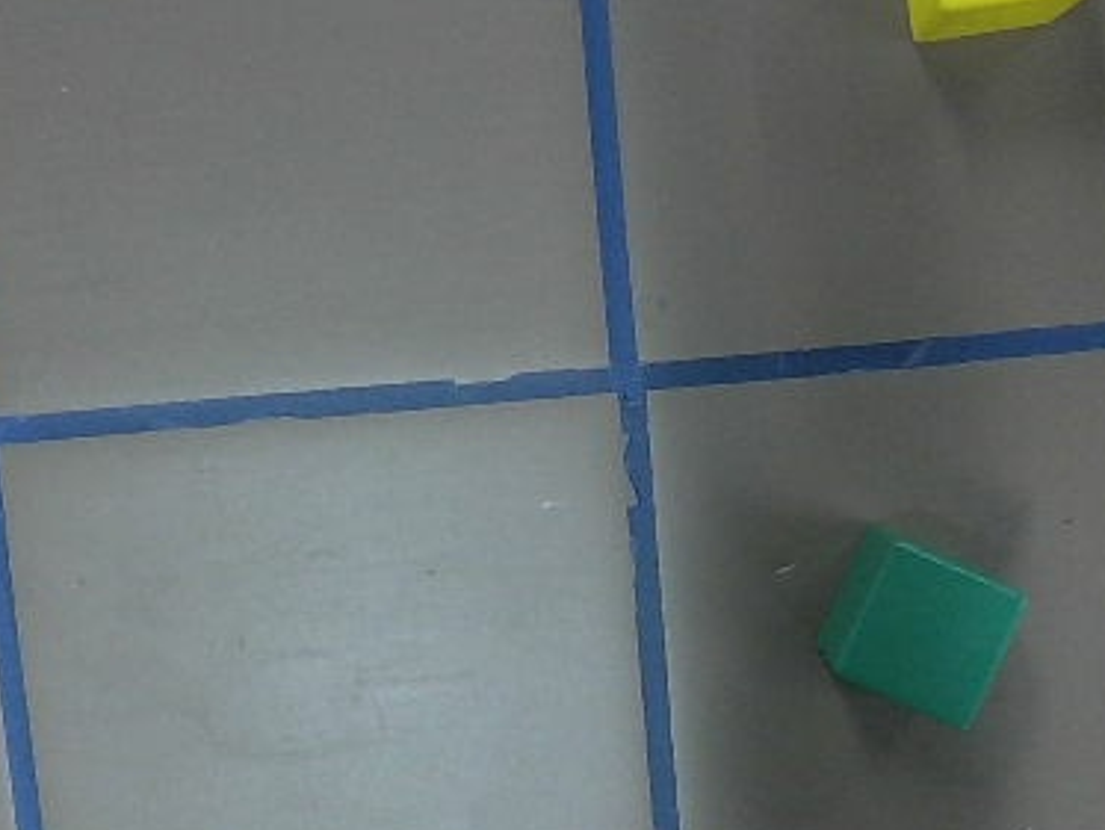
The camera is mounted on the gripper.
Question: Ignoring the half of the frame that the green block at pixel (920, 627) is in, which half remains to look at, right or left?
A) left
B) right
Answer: A

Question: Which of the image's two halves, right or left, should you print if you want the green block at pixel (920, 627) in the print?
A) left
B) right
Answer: B

